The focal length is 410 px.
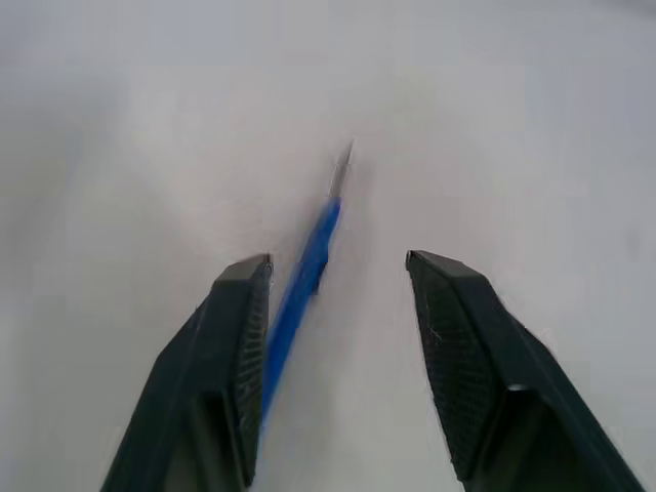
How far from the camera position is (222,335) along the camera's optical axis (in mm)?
66

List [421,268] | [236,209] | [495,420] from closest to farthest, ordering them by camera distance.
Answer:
[495,420] → [421,268] → [236,209]

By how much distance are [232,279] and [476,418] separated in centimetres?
4.9

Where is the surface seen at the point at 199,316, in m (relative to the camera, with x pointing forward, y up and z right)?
(0.069, -0.012, -0.021)

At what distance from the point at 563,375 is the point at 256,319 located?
2.05 inches

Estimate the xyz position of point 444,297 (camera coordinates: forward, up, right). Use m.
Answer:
(0.077, -0.010, 0.024)

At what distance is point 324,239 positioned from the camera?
0.155 metres

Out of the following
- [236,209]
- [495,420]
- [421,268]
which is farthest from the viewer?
[236,209]

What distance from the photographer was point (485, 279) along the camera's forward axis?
0.076 meters

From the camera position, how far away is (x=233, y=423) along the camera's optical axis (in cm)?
6.2

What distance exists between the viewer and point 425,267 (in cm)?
8.8

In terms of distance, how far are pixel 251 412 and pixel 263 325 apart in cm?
1.9

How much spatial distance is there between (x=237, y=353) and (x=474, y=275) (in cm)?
4.6

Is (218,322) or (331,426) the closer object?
(218,322)

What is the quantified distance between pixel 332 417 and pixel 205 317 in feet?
0.217

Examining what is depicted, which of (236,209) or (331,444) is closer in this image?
(331,444)

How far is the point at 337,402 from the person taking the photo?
0.397ft

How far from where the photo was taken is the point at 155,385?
0.061 metres

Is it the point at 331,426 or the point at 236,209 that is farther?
the point at 236,209

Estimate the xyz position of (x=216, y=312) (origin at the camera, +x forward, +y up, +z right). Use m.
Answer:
(0.070, -0.012, -0.018)

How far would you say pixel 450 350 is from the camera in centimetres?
7.4

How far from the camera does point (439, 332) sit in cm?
8.0
